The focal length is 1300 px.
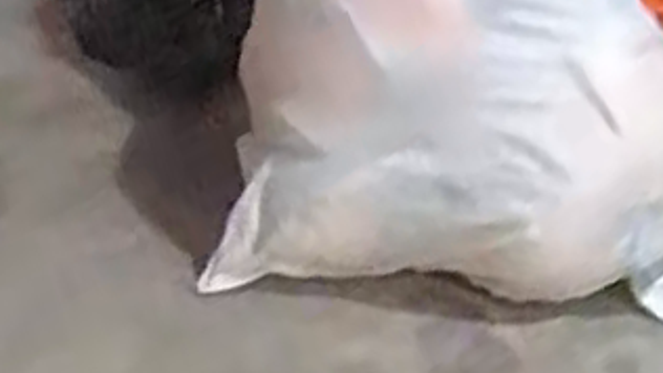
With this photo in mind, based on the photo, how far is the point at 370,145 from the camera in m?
1.224

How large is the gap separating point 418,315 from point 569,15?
13.80 inches

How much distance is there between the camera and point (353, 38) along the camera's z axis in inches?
46.88

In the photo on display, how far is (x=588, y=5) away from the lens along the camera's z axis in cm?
123.0

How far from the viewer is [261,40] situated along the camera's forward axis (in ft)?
4.193

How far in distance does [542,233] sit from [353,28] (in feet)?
1.002

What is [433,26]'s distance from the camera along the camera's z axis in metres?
1.162

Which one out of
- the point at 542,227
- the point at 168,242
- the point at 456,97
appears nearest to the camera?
the point at 456,97

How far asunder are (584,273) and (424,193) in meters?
0.213

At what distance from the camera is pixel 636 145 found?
4.210 ft

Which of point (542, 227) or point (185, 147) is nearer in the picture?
point (542, 227)

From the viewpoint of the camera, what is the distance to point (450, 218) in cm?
129.4

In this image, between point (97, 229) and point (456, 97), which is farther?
point (97, 229)

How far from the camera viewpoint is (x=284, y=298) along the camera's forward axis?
136.5 centimetres

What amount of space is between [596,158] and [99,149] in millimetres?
648

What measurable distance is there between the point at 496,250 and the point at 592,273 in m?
0.110

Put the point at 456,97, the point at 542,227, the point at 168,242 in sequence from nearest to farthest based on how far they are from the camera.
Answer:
1. the point at 456,97
2. the point at 542,227
3. the point at 168,242

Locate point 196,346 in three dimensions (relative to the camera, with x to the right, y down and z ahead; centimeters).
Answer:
(-13.7, 16.3, 132.0)

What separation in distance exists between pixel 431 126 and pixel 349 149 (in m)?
0.084

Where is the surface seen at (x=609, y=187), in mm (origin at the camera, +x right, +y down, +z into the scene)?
(276, 1, 1297)

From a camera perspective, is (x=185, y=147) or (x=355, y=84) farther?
(x=185, y=147)

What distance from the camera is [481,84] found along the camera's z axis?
46.25 inches

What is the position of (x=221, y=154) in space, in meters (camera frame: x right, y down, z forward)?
(-0.125, -0.037, 1.480)
